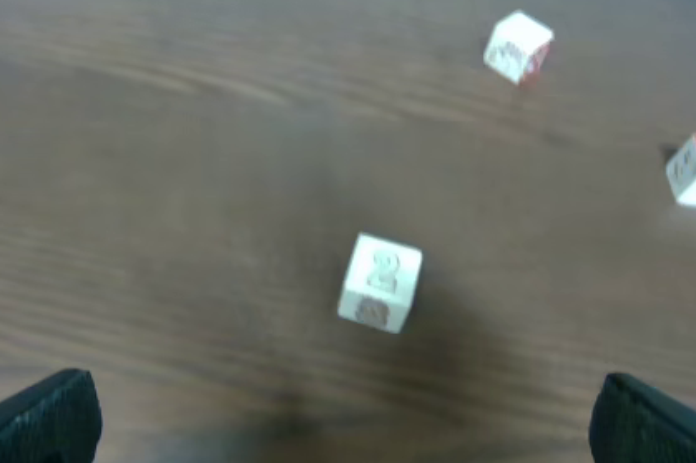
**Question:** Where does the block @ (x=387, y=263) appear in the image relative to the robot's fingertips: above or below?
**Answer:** Above.

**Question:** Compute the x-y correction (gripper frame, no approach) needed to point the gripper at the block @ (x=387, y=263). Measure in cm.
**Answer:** Right: 2.1 cm; down: 5.6 cm.

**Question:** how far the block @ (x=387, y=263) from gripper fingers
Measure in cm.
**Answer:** Approx. 14.7 cm.

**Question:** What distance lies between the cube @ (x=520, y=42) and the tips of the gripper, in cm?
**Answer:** Approx. 31.6 cm.

